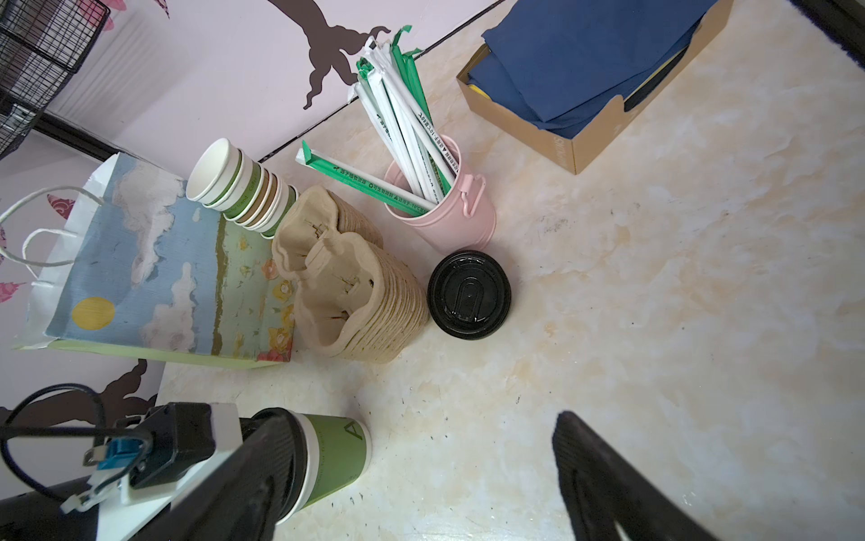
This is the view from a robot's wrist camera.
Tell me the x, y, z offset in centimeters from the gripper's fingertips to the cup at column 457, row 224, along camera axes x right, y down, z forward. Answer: (4.1, -8.2, 22.5)
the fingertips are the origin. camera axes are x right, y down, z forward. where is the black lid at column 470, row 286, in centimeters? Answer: (5.7, -1.9, 24.8)
